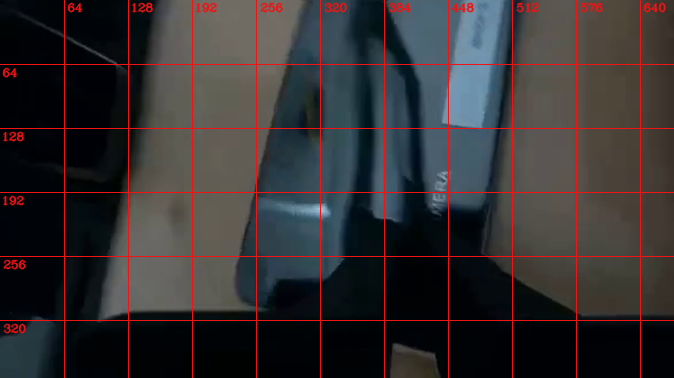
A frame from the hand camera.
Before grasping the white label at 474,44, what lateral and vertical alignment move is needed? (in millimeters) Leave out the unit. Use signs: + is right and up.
20, 53

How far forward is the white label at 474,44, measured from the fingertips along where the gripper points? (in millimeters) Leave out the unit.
21

